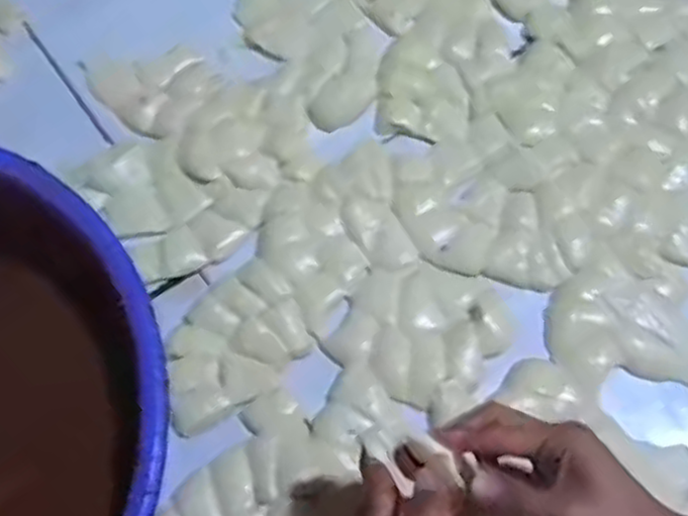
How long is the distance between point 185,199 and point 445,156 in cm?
22.7

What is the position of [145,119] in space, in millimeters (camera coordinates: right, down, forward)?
(-175, -123, 693)

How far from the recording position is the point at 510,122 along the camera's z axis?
0.659 m

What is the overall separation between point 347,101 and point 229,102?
10.4 cm

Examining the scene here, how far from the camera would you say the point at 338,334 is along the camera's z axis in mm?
602

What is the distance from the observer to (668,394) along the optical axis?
0.561m

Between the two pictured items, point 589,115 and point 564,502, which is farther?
point 589,115

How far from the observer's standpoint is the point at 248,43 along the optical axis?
2.349 ft

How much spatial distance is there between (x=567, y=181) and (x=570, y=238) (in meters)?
0.052

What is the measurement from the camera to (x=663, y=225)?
0.607 m

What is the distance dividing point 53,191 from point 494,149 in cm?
35.2

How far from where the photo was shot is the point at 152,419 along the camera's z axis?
443 millimetres

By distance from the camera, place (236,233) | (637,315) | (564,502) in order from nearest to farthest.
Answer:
1. (564,502)
2. (637,315)
3. (236,233)

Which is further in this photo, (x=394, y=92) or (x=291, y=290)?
(x=394, y=92)

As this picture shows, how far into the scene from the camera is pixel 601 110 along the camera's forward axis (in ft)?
2.169

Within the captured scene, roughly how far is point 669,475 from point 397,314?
0.771 ft

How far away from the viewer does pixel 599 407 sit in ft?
1.836

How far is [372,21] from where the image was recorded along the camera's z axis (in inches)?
28.06

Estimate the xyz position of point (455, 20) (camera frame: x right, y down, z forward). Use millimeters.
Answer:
(105, -220, 704)

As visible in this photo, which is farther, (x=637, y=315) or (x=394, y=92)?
(x=394, y=92)

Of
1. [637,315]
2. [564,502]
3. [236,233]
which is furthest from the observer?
[236,233]

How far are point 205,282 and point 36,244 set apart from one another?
0.424ft

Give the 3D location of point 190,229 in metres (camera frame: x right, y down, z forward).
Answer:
(-0.128, -0.023, 0.650)
